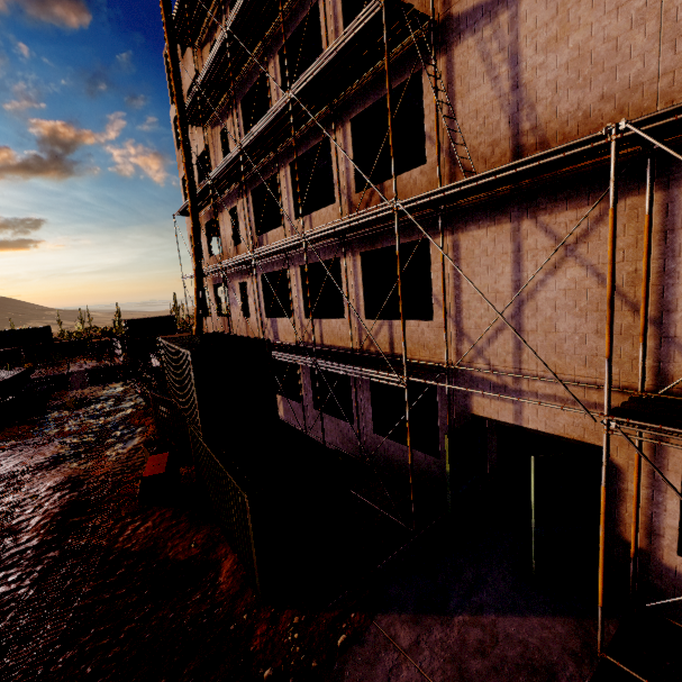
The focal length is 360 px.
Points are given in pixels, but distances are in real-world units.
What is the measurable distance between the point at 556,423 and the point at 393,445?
543 cm

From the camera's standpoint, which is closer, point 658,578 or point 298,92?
point 658,578

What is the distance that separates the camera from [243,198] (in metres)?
18.0

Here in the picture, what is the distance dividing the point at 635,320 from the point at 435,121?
604 cm

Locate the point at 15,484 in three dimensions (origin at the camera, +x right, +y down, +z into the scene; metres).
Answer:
(-12.87, 5.69, 14.21)

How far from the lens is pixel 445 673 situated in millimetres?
5838

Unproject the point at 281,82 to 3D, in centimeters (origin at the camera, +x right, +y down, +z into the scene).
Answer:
(-230, -997, 1408)

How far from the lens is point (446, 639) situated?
6358mm

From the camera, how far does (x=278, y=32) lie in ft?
45.0

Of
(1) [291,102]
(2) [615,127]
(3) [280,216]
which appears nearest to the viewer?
(2) [615,127]

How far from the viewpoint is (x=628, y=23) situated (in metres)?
5.72

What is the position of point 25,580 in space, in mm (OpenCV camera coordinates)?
(-7977, 6054, 9044)

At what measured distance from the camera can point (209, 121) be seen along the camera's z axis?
65.6 feet

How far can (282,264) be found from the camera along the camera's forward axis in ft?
53.0

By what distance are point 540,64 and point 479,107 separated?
1311 mm

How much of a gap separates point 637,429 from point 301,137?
13460 millimetres

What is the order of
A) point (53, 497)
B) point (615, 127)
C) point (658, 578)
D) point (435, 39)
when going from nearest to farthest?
point (615, 127) → point (658, 578) → point (435, 39) → point (53, 497)

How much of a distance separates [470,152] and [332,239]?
5.44m

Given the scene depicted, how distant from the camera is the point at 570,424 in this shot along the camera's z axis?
23.8ft

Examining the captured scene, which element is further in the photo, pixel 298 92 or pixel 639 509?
pixel 298 92

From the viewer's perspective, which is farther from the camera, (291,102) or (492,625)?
(291,102)

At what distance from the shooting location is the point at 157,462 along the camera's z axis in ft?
40.3

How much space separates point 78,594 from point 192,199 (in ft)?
52.3
